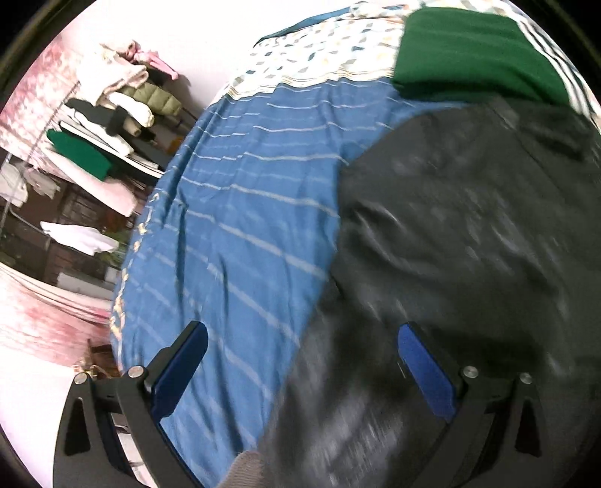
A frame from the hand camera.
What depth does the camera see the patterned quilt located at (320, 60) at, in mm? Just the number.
431

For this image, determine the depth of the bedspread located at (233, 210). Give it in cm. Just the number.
34.6

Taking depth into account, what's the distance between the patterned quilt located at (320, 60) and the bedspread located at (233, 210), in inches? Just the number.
17.9

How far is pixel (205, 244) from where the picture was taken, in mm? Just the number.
355

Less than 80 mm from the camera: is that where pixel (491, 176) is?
no

